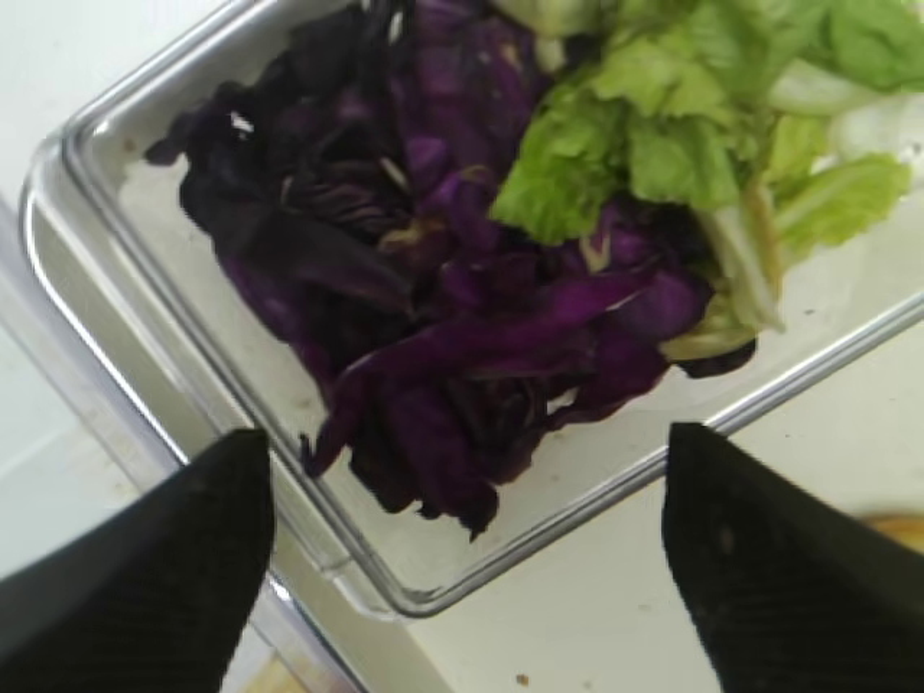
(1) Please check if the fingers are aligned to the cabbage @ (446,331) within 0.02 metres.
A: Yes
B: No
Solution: A
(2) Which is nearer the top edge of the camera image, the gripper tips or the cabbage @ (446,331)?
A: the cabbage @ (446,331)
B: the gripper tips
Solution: A
